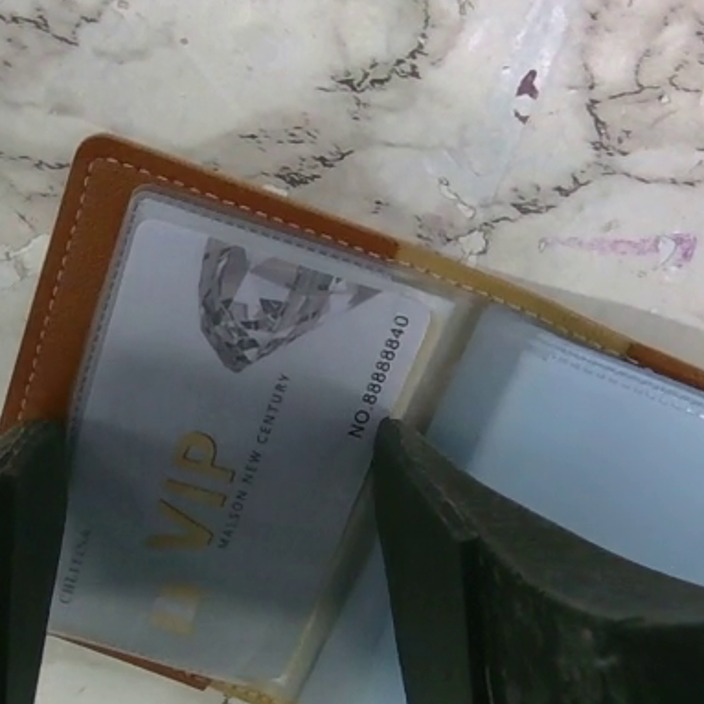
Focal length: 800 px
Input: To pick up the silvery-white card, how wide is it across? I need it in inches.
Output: The width of the silvery-white card is 2.1 inches.
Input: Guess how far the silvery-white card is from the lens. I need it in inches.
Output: The range from the camera to the silvery-white card is 5.4 inches.
